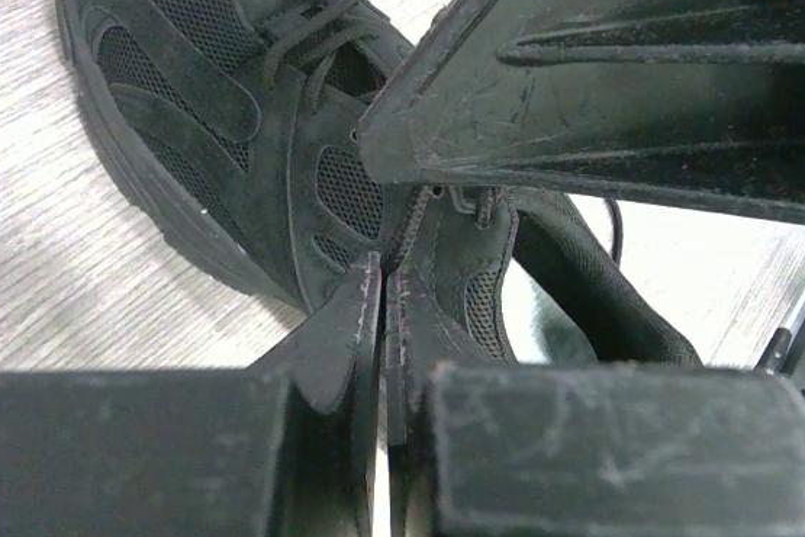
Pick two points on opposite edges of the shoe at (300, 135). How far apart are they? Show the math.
Real size ~ 11.1 cm
Edge pixels: (180, 252), (403, 36)
Size in the image = sqrt((403 - 180)**2 + (252 - 36)**2) = 310 px
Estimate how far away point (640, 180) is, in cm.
9.9
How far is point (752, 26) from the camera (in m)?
0.08
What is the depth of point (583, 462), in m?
0.03
